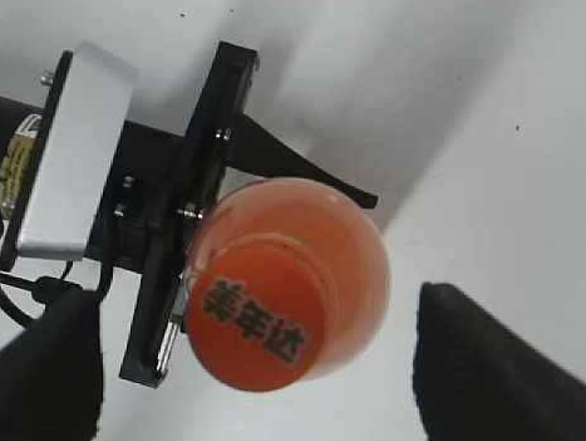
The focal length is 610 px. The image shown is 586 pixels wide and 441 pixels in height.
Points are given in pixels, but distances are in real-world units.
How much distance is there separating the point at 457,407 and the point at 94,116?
5.82 inches

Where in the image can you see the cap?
(257, 318)

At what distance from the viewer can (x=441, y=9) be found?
33.3 cm

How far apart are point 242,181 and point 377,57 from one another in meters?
0.101

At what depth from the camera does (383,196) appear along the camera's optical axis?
345 millimetres

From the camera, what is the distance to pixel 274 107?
348 millimetres

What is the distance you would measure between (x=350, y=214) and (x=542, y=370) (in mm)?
89

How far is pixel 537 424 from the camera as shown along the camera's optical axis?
7.6 cm

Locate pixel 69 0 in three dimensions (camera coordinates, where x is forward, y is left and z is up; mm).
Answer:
(359, 132, 130)

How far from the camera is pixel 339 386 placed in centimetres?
35.6

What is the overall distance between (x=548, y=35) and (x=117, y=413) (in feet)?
1.066

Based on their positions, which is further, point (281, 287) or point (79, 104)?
point (79, 104)

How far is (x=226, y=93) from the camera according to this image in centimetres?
27.7

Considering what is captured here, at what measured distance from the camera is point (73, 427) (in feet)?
0.340

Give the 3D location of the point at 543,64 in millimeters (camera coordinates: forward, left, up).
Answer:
(329, -131, 82)

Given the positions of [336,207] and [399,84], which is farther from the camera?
[399,84]

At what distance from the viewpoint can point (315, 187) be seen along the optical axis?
180 mm

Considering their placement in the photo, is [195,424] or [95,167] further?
[195,424]
